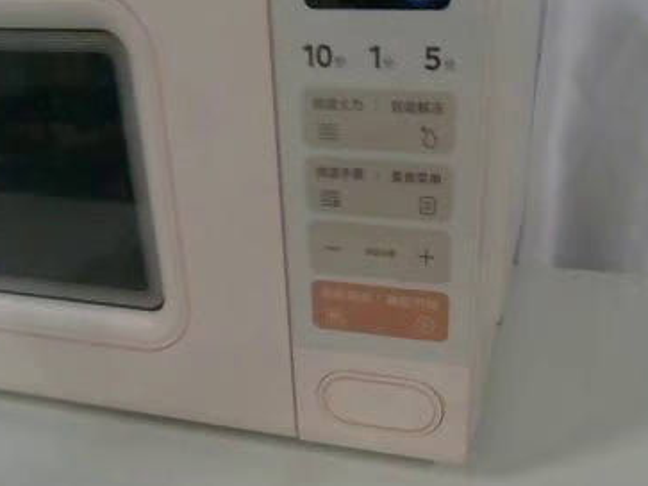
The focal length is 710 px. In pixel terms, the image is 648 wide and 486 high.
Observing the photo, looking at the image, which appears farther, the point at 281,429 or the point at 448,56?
the point at 281,429

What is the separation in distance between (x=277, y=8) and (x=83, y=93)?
0.317 feet

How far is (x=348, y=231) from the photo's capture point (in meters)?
0.28

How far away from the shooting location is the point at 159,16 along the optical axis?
0.27 m

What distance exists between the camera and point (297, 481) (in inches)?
12.82

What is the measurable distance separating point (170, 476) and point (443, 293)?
15.9 centimetres

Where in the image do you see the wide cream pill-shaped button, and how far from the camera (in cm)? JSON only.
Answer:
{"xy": [377, 402], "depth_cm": 31.0}

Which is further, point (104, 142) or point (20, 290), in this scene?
point (20, 290)

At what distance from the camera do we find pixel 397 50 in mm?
250

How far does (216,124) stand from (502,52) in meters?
0.11

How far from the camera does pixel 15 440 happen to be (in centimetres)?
36.2

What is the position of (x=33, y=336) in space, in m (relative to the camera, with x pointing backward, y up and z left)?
(-0.361, -0.047, 0.145)

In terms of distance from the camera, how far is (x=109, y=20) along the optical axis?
28.2 cm

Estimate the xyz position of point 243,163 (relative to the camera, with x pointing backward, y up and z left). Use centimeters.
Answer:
(-28.6, 3.1, 3.2)

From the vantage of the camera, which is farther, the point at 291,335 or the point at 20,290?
the point at 20,290

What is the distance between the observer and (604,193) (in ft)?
1.92

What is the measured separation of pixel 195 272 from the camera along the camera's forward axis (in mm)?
315
